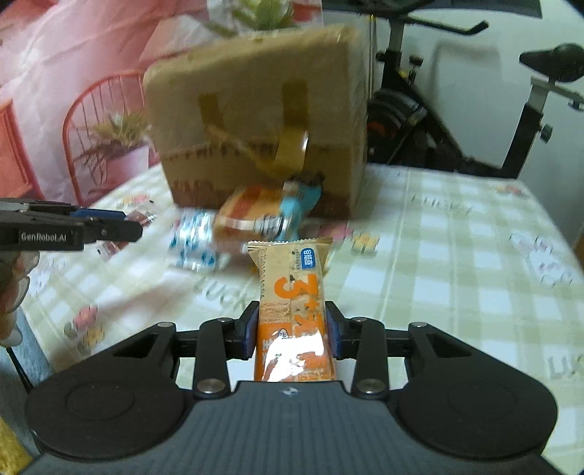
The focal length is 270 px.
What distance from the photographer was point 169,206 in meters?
0.44

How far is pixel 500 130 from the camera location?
0.76m

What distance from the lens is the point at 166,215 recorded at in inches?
16.44

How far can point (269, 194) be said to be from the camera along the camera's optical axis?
28.9cm

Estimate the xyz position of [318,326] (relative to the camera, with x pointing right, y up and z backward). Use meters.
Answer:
(0.012, -0.038, -0.120)

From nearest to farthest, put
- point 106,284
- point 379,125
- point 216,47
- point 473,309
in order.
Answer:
point 473,309, point 216,47, point 106,284, point 379,125

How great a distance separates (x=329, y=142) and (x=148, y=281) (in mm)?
260

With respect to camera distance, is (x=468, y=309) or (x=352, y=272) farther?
(x=352, y=272)

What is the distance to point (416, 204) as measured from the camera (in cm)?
34.9

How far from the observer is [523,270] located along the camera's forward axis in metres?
0.21

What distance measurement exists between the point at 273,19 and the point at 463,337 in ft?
3.03

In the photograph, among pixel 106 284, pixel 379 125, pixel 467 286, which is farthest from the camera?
pixel 379 125

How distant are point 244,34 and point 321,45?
0.63 meters

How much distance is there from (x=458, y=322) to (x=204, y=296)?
0.24m

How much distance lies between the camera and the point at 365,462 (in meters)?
0.03

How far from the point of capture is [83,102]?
52.3 centimetres

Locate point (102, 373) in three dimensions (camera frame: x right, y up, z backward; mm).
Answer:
(-48, -33, -51)

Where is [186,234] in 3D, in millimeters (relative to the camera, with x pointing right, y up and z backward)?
(-118, 10, -291)

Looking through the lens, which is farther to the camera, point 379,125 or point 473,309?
point 379,125

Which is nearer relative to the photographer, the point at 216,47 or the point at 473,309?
the point at 473,309

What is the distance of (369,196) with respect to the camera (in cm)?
38.0

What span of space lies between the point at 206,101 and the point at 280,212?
0.17m

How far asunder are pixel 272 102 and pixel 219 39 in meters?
0.60
